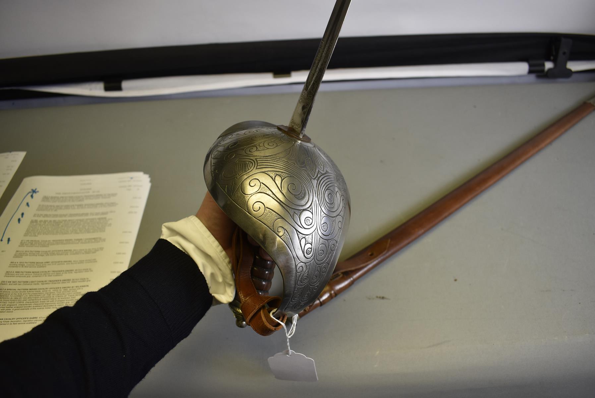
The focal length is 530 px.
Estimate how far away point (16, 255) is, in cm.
58.3
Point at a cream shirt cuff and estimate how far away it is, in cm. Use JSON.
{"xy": [203, 254], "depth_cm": 48.3}
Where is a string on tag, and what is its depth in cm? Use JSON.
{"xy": [290, 330], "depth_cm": 48.5}
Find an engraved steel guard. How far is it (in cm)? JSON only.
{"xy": [282, 203], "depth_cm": 41.1}
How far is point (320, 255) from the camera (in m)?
0.420
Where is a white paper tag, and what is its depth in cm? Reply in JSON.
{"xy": [293, 366], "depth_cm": 47.7}
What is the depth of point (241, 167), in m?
0.423
